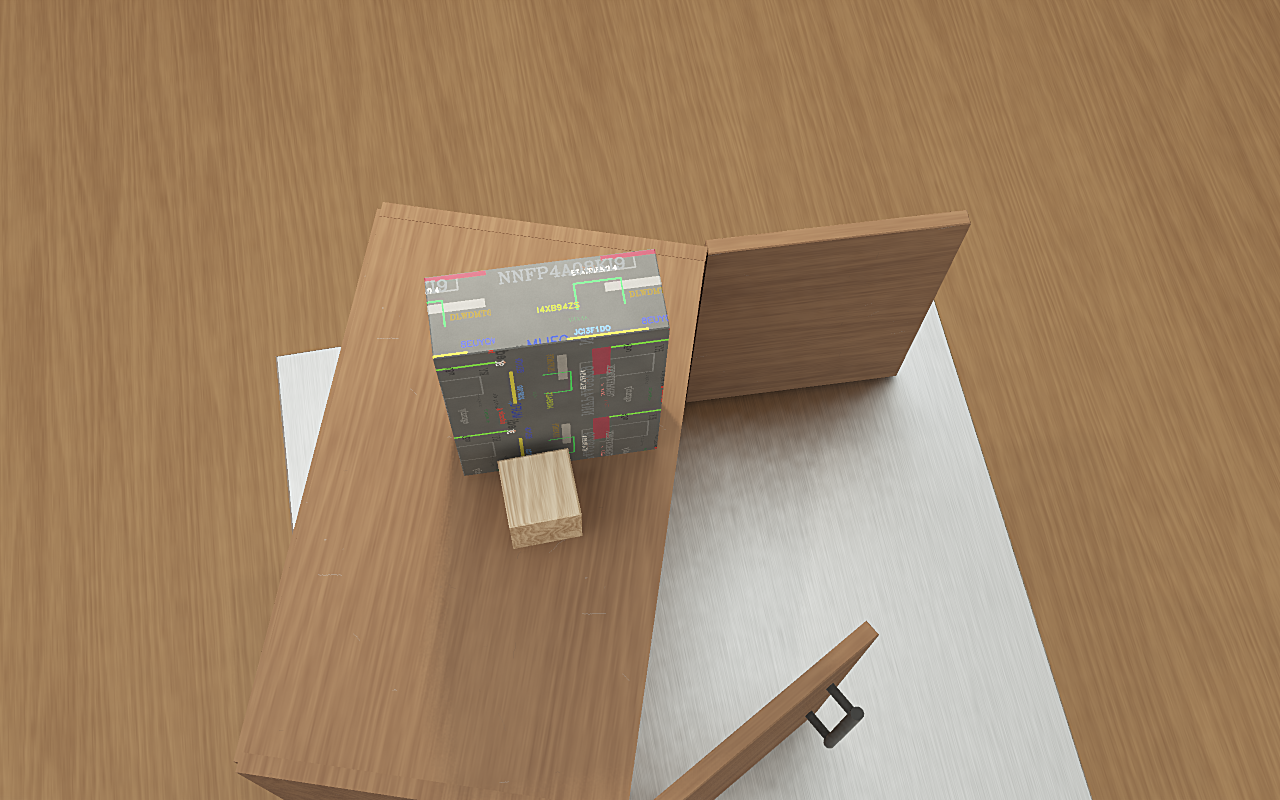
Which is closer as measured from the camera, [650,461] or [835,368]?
[650,461]

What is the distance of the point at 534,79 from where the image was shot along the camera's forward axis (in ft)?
8.160

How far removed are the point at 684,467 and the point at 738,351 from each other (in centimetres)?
14.5

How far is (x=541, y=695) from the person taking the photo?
948 mm

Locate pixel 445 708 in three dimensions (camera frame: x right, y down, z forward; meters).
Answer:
(-0.139, 0.220, 0.943)

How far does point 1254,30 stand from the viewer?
101.67 inches

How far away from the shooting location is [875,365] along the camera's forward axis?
136.6cm

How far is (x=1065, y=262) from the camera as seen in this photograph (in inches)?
92.92

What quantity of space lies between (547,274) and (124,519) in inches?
59.43

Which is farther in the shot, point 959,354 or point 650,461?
point 959,354

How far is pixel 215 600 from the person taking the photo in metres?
2.071

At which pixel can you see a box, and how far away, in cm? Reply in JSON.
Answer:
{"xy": [551, 357], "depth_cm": 84.7}

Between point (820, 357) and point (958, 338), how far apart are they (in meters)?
1.037

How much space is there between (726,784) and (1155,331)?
1.491m

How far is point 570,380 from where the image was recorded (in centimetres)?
88.4

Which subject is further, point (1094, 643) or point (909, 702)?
point (1094, 643)

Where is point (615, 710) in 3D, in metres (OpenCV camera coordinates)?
(-0.018, 0.222, 0.946)

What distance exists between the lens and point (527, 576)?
3.226ft
